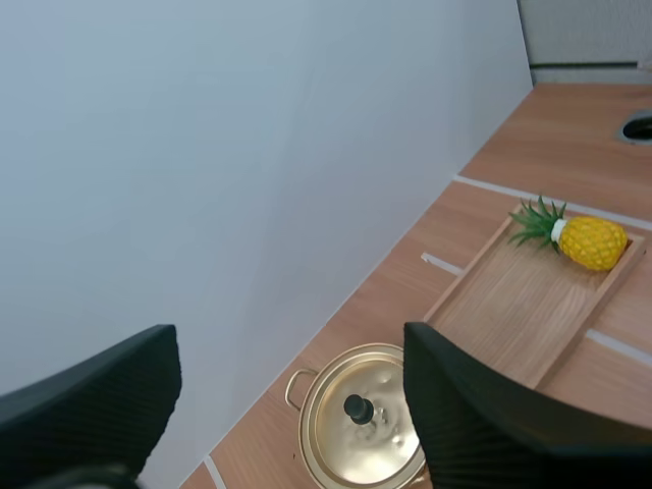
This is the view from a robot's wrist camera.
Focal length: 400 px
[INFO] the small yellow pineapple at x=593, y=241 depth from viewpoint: 445 millimeters.
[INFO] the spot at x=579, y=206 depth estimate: 553 millimeters.
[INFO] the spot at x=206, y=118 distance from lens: 422 millimeters.
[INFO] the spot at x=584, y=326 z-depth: 439 millimeters.
